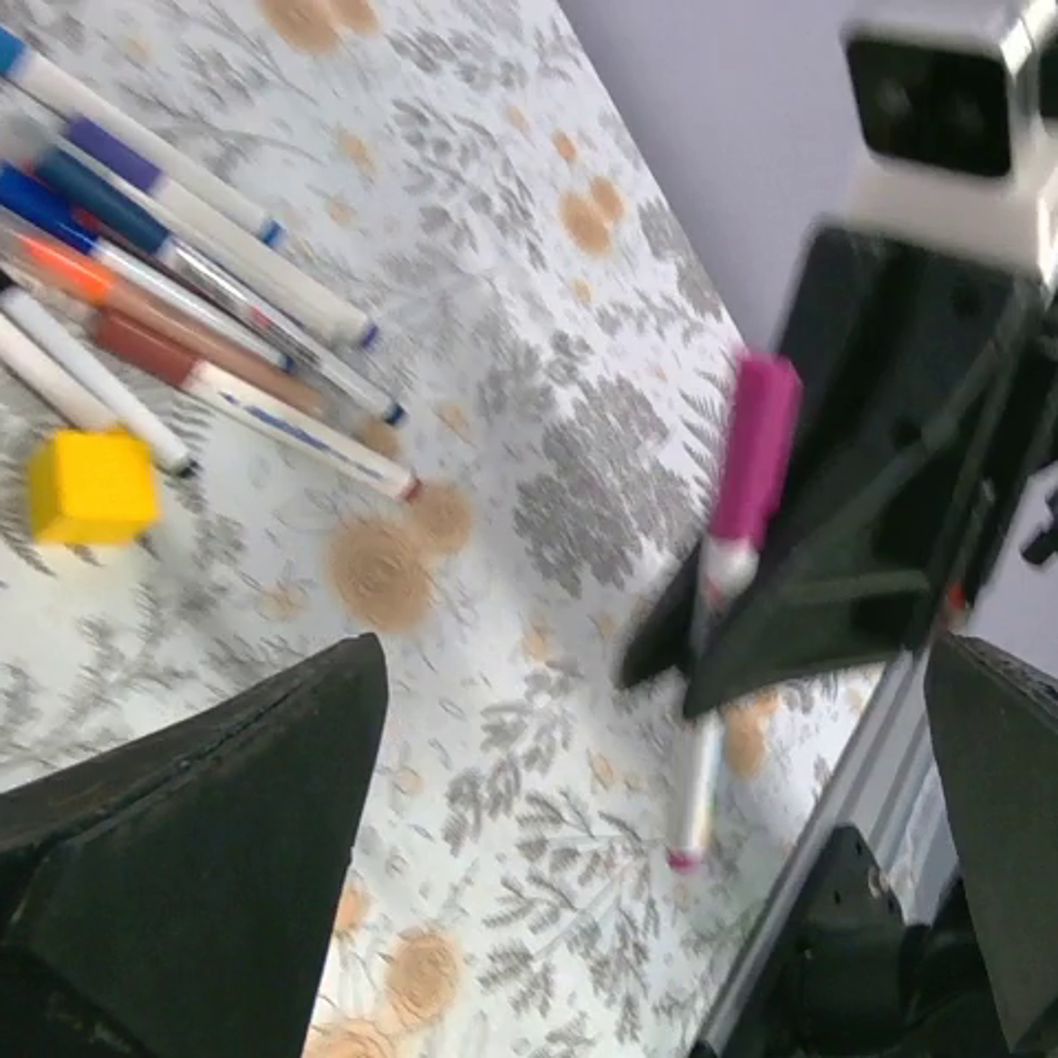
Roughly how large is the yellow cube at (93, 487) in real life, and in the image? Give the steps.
Actual span: about 3.1 cm
Edges: (93, 435), (93, 543)
Span in pixels = 543 - 435 = 108 px
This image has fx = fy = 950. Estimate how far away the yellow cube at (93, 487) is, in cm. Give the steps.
Distance from the camera = focal length * actual span / span in pixels = 950 * 3.1 / 108 = 27.3 cm
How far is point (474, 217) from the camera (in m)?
0.476
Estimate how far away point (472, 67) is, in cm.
52.0
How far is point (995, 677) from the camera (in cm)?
11.9
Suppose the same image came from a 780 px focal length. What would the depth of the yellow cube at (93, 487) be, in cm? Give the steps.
Distance from the camera = focal length * actual span / span in pixels = 780 * 3.1 / 108 = 22.4 cm
